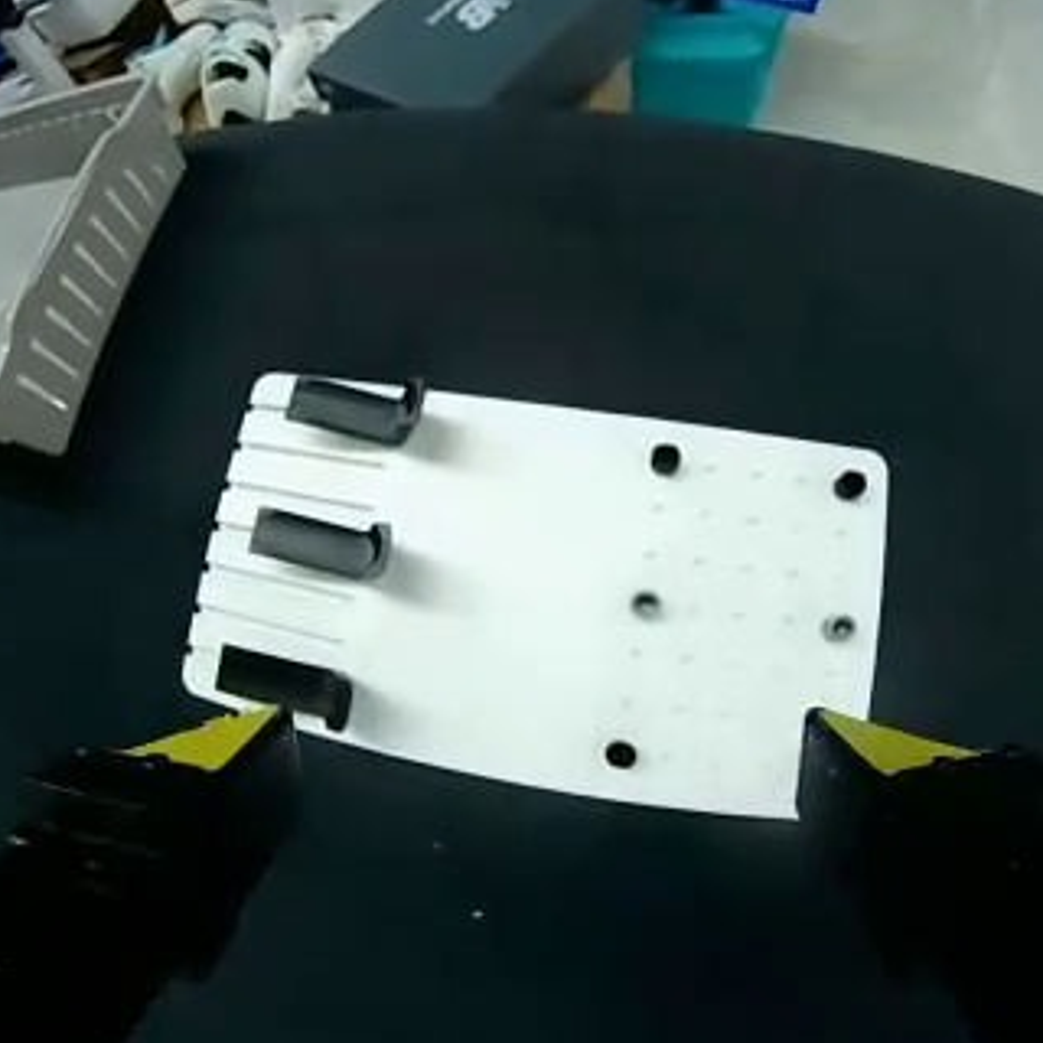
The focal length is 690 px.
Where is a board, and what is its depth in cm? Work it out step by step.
Location: (542, 627)
Edges: (513, 784), (564, 409)
Size in pixels = √((564 - 513)² + (784 - 409)²) = 378 px
Physical size ≈ 15.9 cm
Distance = focal length × physical size / size in pixels = 690 × 15.9 / 378 = 29.0 cm
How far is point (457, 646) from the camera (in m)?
0.271
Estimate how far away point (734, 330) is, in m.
0.313
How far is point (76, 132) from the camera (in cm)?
36.4
